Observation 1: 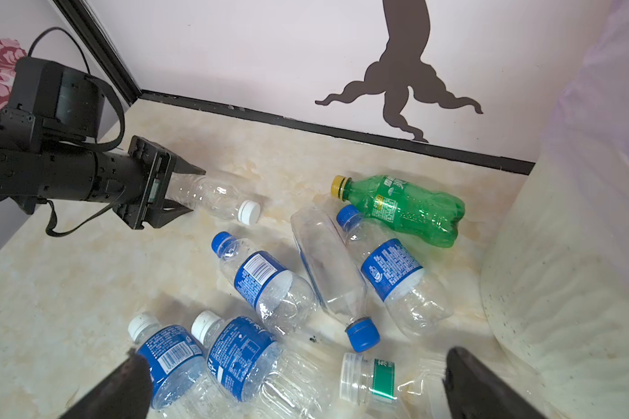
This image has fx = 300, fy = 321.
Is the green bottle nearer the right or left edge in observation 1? Right
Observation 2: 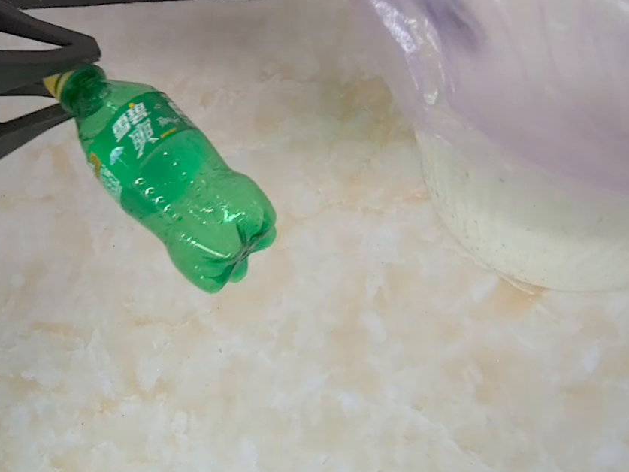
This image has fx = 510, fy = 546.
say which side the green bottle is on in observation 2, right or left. Left
